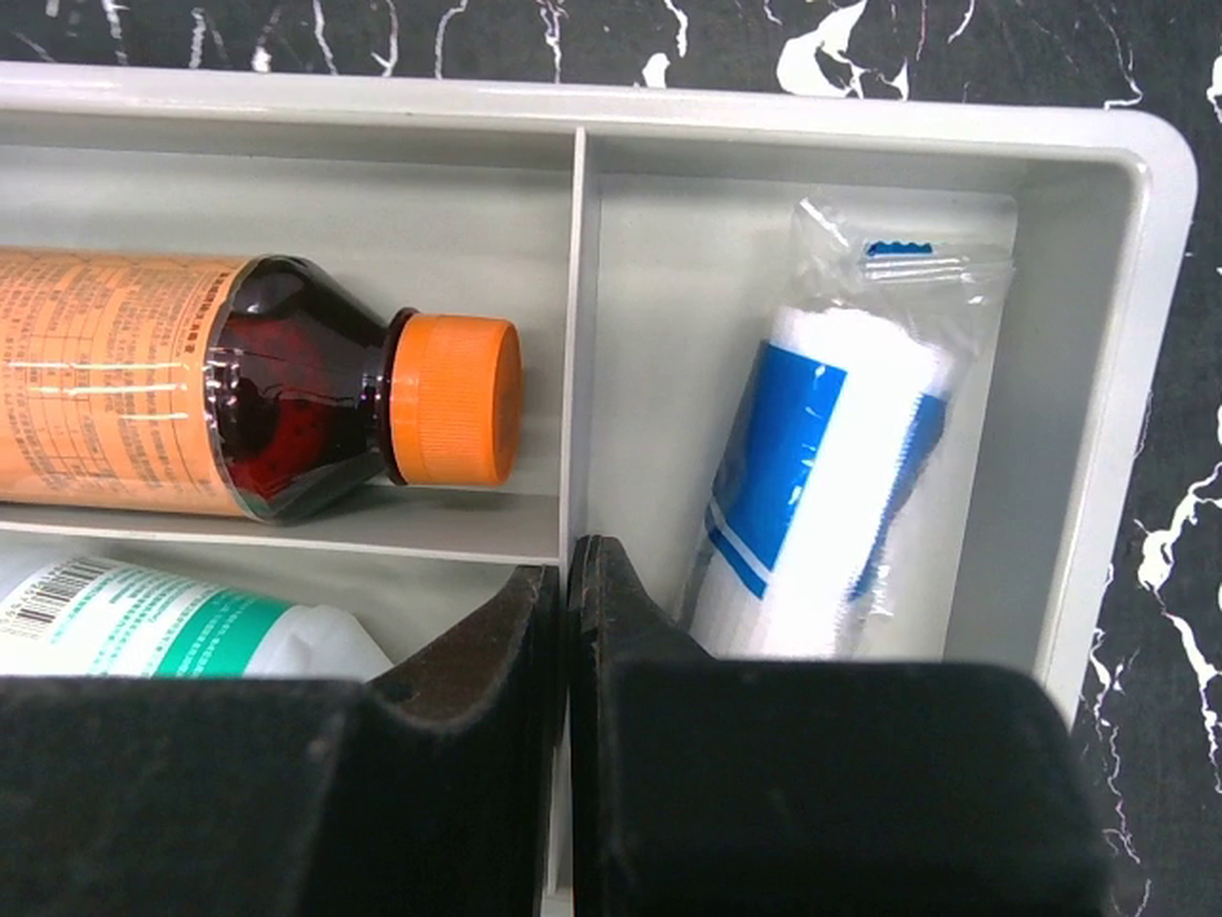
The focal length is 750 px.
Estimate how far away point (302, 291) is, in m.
0.121
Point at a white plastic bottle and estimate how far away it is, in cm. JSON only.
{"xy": [79, 616], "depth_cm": 13.3}
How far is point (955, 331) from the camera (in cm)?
13.8
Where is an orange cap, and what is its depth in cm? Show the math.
Location: (455, 373)
Edges: (456, 318), (456, 484)
Apparent span = 484 - 318 = 166 px
True span ≈ 2.8 cm
Distance from the camera = focal length * true span / apparent span = 750 * 2.8 / 166 = 12.7 cm
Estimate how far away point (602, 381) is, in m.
0.155
